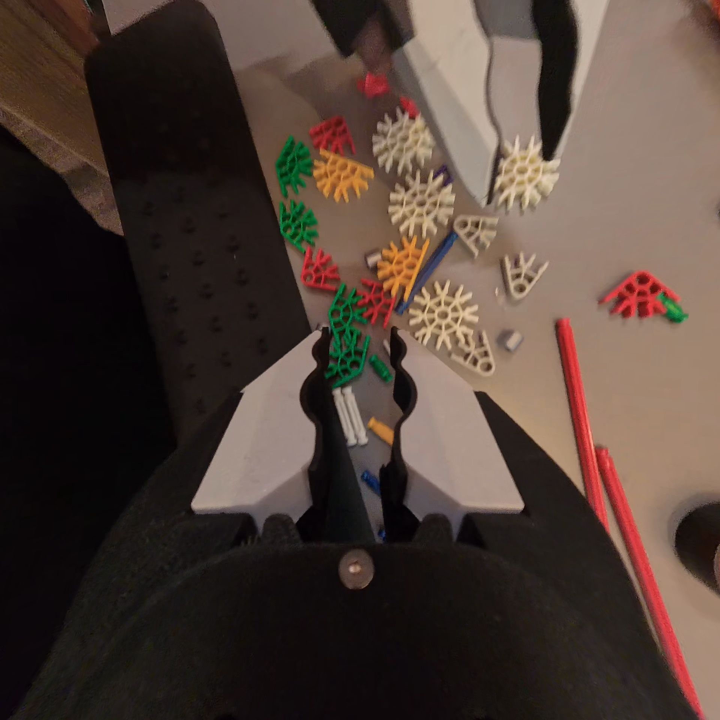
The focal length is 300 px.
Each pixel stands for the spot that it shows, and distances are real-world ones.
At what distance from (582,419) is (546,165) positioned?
137 mm

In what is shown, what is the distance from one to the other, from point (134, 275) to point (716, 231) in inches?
13.03

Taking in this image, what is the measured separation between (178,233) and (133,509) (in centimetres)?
17.9

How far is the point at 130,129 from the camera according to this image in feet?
0.65

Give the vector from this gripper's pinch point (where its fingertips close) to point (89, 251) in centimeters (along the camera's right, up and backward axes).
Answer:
(-15.9, 4.9, -2.5)

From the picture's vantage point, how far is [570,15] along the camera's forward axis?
9.6 centimetres

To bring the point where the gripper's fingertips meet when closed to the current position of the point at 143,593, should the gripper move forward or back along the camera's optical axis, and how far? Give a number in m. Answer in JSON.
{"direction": "back", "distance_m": 0.103}

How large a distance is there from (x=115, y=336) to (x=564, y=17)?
0.24 m

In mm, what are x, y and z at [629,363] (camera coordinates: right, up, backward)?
(140, -2, -157)

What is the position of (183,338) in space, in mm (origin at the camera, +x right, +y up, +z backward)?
(-107, 13, -183)

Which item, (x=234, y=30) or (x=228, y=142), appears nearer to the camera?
(x=228, y=142)

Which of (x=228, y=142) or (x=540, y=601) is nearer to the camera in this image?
(x=540, y=601)

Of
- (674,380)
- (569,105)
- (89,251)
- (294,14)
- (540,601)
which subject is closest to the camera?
(540,601)

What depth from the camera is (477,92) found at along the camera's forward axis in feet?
0.32

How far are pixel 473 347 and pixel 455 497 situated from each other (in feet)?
0.38

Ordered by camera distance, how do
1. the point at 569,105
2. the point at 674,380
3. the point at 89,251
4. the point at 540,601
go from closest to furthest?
the point at 540,601 < the point at 569,105 < the point at 674,380 < the point at 89,251

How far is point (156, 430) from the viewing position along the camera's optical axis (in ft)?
0.58

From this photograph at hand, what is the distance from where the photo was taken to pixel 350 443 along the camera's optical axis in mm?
176

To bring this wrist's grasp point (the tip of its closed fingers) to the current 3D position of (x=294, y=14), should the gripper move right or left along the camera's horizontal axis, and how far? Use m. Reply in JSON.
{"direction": "left", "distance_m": 0.044}

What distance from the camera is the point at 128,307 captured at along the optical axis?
0.19 m

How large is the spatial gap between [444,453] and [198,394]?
6.17 inches

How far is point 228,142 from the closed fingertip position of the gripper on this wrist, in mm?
150

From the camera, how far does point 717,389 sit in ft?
0.49

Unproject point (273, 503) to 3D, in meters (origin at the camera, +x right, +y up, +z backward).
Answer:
(-0.018, -0.030, -0.064)

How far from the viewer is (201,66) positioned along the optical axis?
193mm

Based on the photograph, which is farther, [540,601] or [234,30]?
[234,30]

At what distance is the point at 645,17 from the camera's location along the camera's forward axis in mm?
163
